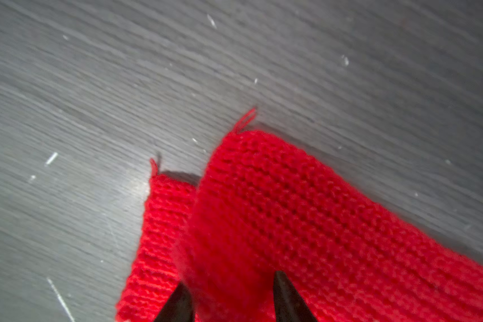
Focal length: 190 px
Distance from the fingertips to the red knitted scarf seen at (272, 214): 4 cm.
